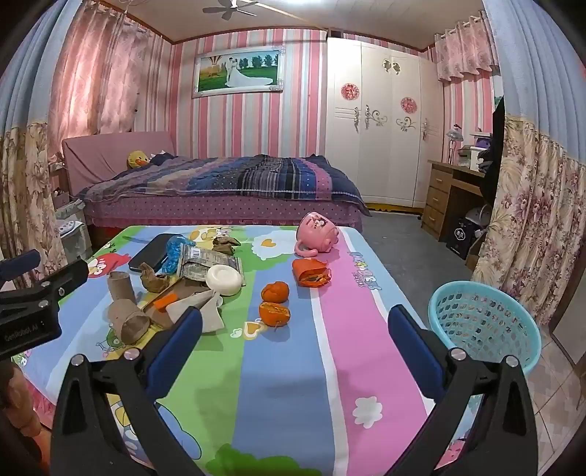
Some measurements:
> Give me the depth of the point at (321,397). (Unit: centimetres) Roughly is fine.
That's 20 cm.
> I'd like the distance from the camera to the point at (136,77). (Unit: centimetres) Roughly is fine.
Estimated at 166 cm.
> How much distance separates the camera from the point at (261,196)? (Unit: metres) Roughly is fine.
About 1.21 m from the camera.
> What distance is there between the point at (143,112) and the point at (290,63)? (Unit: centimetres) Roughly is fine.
Straight line: 210 cm.
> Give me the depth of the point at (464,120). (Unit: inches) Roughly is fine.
71 in.
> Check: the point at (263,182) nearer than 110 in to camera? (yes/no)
Yes.
